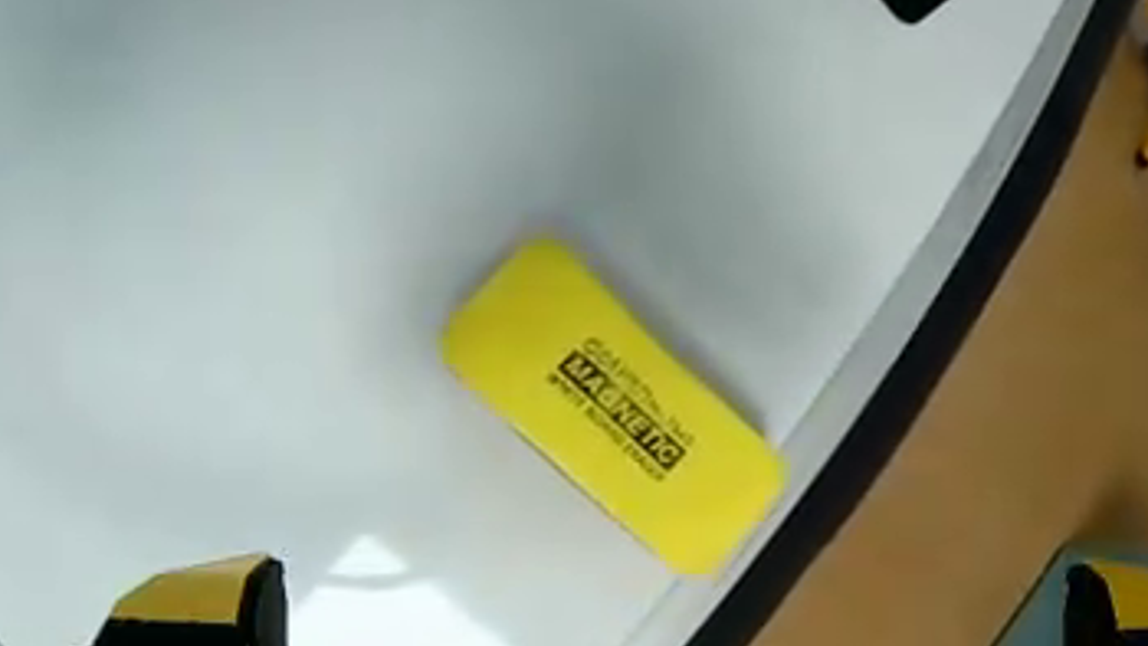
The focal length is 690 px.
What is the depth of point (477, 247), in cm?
21.9
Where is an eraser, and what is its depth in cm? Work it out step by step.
Position in the image: (611, 408)
Edges: (480, 282), (746, 536)
Size in pixels = sqrt((746 - 480)^2 + (536 - 282)^2) = 368 px
Physical size: about 11.0 cm
Depth = focal length * physical size / size in pixels = 690 * 11.0 / 368 = 20.6 cm
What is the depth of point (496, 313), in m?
0.193
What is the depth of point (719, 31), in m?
0.257
